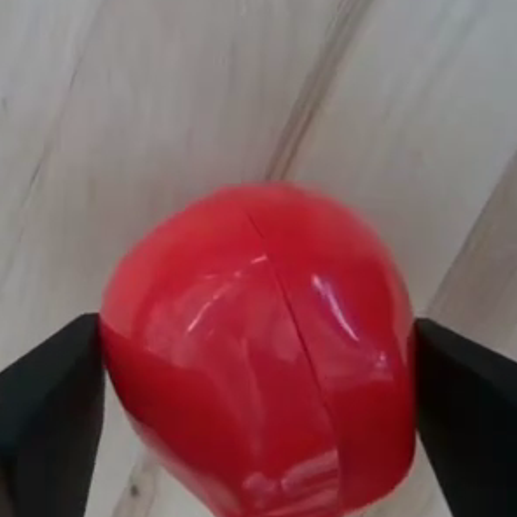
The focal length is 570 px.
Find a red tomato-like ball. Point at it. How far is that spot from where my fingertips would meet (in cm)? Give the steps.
Where the fingertips would meet: pixel (270, 350), depth ≈ 11.0 cm
Red tomato-like ball: pixel (257, 323), depth ≈ 8.5 cm
Forward = object depth - fingertip depth = 8.5 - 11.0 = -2.5 cm
Right of the fingertips ≈ -0.4 cm
Down from the fingertips ≈ -0.8 cm
Total distance = √(forward² + right² + down²) = √((-2.5)² + (-0.4)² + (-0.8)²) = 2.7 cm
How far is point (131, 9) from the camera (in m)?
0.12
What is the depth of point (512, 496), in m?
0.07
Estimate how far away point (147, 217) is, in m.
0.13
